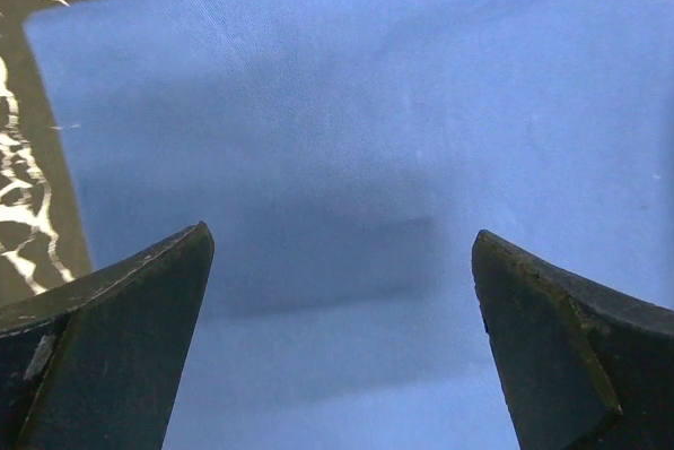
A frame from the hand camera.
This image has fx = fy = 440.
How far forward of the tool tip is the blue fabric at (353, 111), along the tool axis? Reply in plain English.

The gripper's remaining advance to be level with the blue fabric at (353, 111) is 1.8 inches.

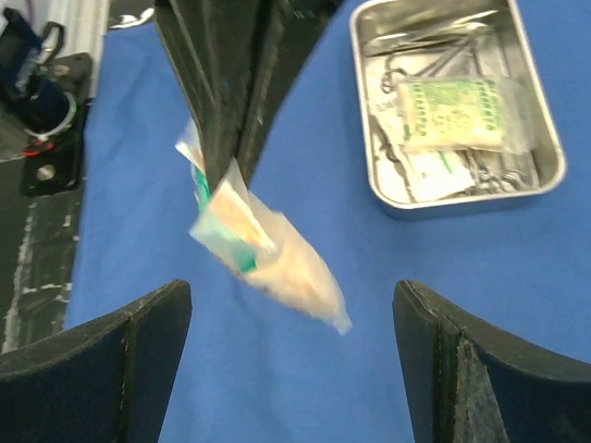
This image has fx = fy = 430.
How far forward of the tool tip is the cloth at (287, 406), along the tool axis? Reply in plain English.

The gripper's remaining advance to be level with the cloth at (287, 406) is 1.4 inches.

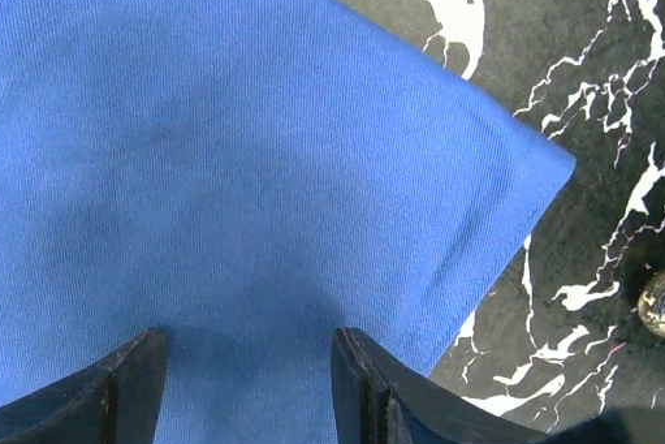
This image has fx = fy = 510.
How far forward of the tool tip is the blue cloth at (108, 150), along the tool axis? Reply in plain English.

The gripper's remaining advance to be level with the blue cloth at (108, 150) is 1.0 inches.

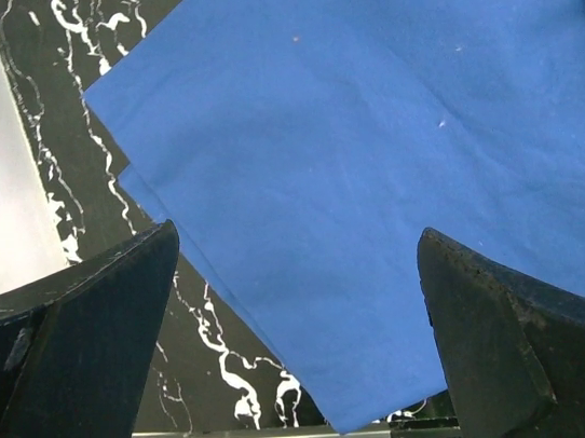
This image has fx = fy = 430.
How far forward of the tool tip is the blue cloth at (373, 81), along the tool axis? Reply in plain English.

The gripper's remaining advance to be level with the blue cloth at (373, 81) is 5.1 inches.

